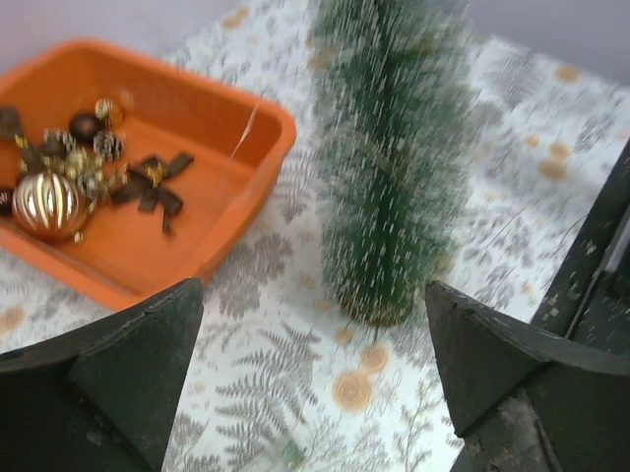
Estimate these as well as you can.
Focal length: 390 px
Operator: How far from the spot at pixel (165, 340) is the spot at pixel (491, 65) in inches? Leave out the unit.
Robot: 27.7
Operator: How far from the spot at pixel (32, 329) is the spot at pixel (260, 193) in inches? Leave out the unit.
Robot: 12.1
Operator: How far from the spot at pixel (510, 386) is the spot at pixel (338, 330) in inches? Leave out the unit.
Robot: 13.7
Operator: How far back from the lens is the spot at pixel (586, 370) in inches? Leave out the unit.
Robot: 2.5
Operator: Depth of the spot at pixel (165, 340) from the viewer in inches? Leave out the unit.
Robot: 4.5
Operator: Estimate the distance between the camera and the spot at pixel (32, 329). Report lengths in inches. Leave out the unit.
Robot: 17.0
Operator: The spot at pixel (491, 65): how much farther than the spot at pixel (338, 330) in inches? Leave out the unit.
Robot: 8.5
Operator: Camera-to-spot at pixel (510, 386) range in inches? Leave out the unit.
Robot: 3.3
